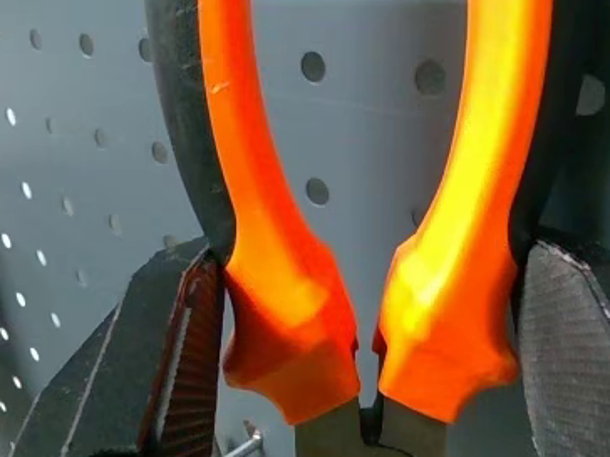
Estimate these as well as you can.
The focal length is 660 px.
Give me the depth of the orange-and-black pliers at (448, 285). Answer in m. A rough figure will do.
About 0.08 m.
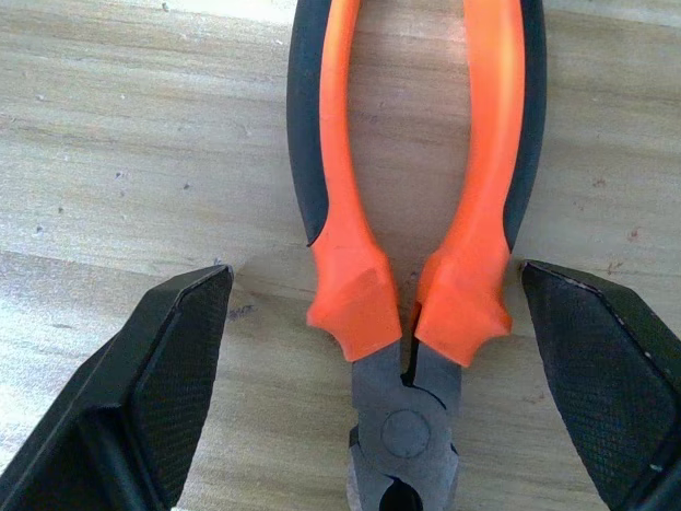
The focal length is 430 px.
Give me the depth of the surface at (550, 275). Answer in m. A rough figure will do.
About 0.09 m.
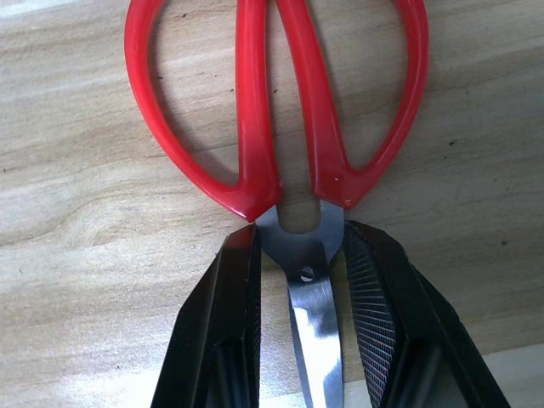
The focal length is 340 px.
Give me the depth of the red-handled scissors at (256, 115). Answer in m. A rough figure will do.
About 0.10 m.
